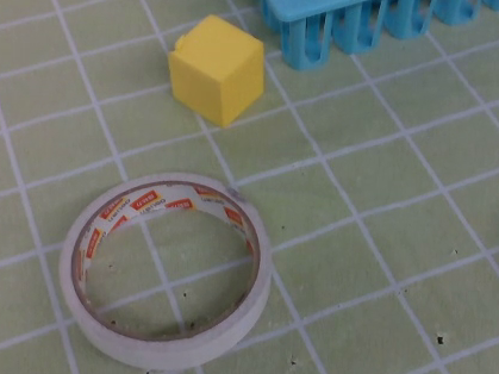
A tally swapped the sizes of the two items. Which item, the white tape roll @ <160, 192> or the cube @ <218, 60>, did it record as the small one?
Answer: the white tape roll
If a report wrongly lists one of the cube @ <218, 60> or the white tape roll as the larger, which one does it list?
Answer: the cube
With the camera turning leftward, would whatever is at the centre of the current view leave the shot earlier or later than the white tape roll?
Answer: earlier
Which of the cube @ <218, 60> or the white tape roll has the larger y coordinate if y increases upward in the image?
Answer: the cube
